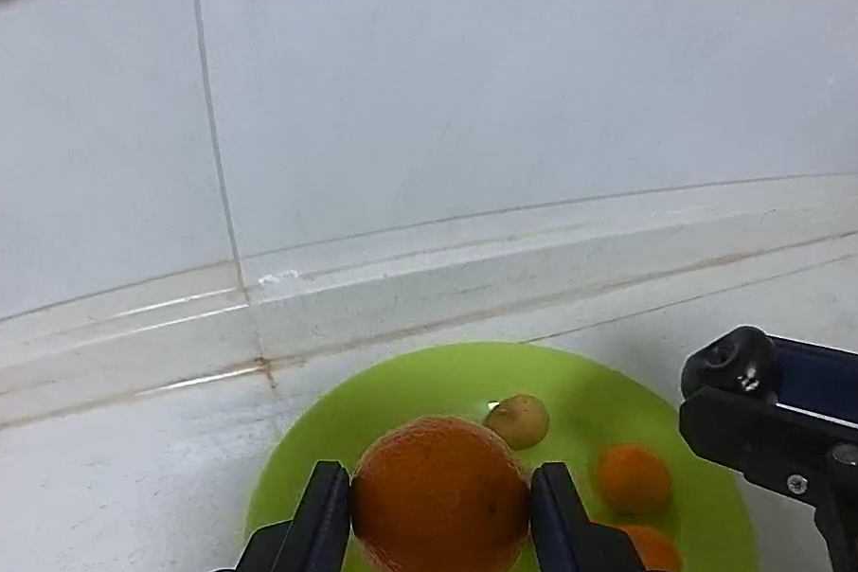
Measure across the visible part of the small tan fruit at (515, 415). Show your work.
Actual size ≈ 2.7 cm
Opposite edges: (499, 402), (543, 439)
Size in pixels = √((543 - 499)² + (439 - 402)²) = 57 px
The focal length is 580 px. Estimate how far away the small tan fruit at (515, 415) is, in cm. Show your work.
Depth = focal length · actual size / size in pixels = 580 · 2.7 / 57 = 27.5 cm
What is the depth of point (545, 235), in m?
0.341
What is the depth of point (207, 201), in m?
0.256
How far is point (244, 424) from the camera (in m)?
0.284
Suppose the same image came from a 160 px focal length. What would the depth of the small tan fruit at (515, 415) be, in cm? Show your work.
Depth = focal length · actual size / size in pixels = 160 · 2.7 / 57 = 7.6 cm
